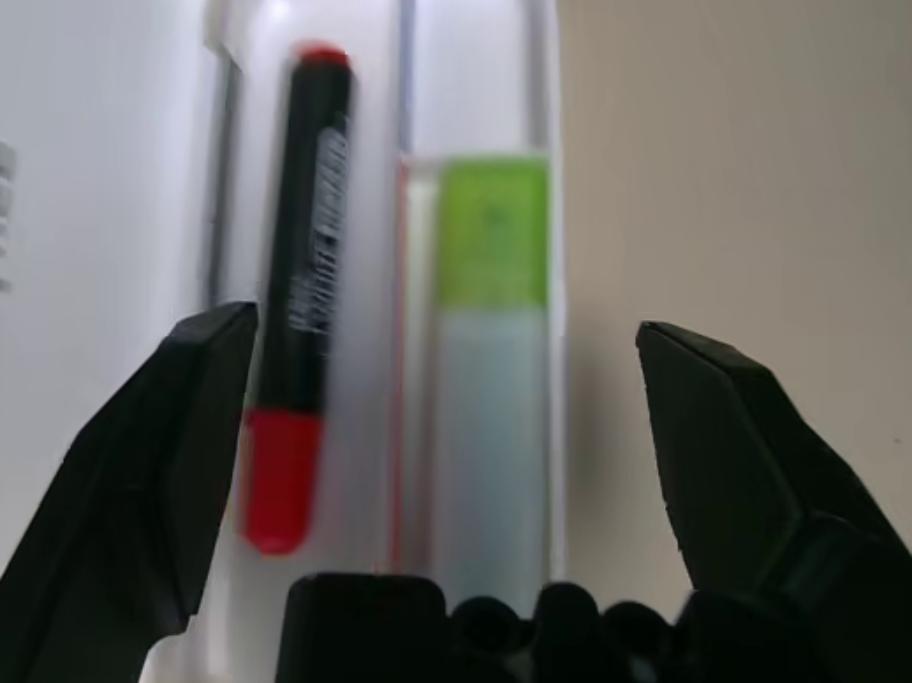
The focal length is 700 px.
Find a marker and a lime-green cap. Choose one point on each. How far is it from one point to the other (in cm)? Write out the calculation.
Marker: pixel (286, 421), depth ≈ 16.0 cm
Lime-green cap: pixel (493, 198), depth ≈ 16.7 cm
Offset in the image plane ≈ 7.2 cm
Depth offset = 16.7 - 16.0 = 0.7 cm
Total distance = √(offset in the image plane² + depth offset²) = √(7.2² + 0.7²) = 7.2 cm
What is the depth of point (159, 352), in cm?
9.7
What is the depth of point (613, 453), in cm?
16.1
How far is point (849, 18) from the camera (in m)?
0.17
